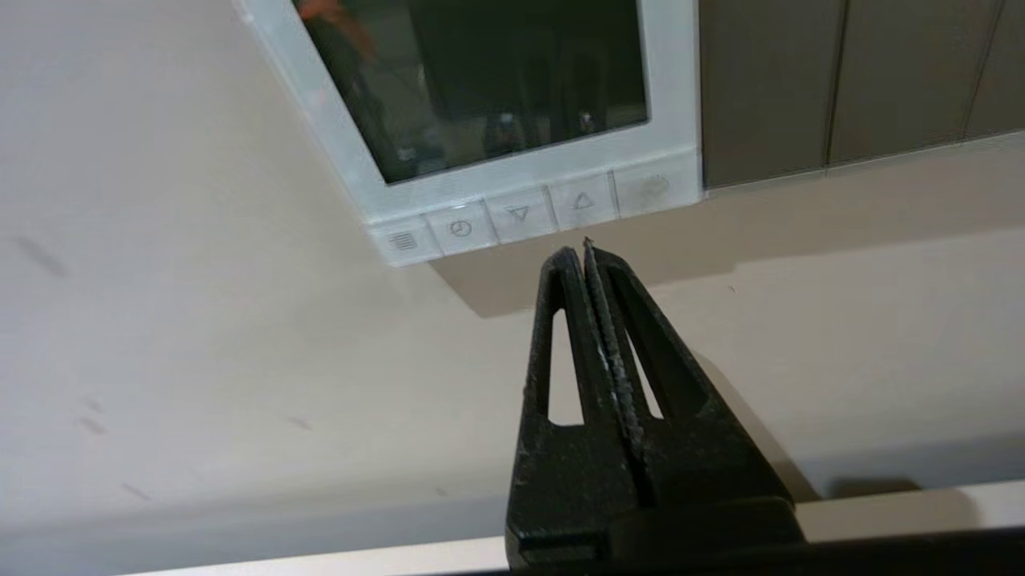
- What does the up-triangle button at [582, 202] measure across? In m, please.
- 0.015 m or so.
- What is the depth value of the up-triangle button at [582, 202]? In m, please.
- The depth is 0.126 m.
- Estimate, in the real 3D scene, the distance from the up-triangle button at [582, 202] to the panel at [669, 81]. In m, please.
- Around 0.034 m, point to point.
